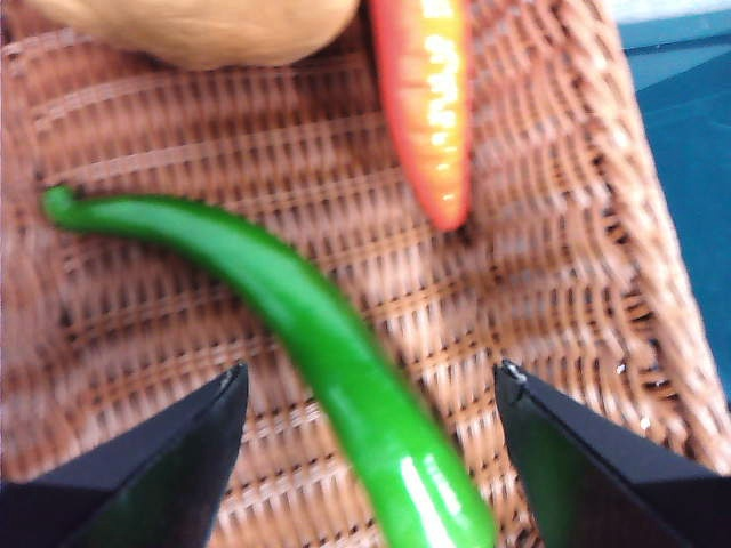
Is the yellow-orange fruit at (206,29) right of the gripper or left of it?
=> left
You're looking through the wrist camera. How would you move to aim straight at the wicker basket at (538,262), in cm? Digits only. Use signs: + is right and up.
=> +5.3, +1.7
would 3cm of forward travel leave the gripper short of the red-orange fruit at (428,103)
Yes or no?
=> Yes
Which horizontal and vertical shift centers the end effector on the pepper at (332,344), in cm? Digits only. Count right and up as positive.
=> -1.1, +0.3
in gripper frame, up/down to the red-orange fruit at (428,103), in cm? Digits only. Positive means up.
=> +6.5
In the left-right direction, how far is the red-orange fruit at (428,103) from the fingers, in cm? Digits only. Count right as positive.
=> +1.7
